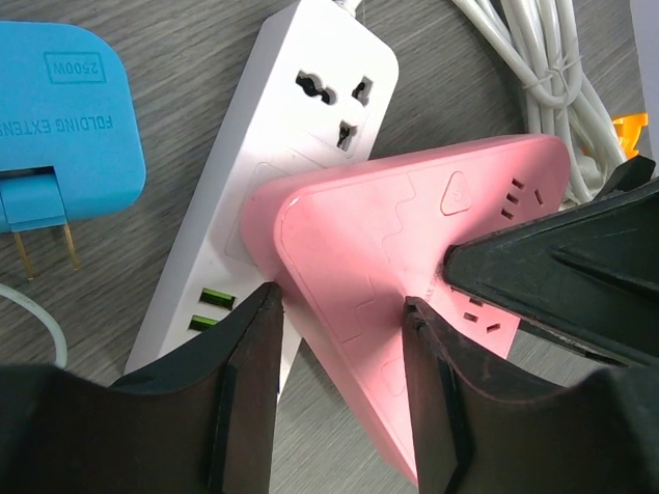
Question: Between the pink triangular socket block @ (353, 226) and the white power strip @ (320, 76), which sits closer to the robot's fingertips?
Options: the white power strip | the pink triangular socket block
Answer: the pink triangular socket block

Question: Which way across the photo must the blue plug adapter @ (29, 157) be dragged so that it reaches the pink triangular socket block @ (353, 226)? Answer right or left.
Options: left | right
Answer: right

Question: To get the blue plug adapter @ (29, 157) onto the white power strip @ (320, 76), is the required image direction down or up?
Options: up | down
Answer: up

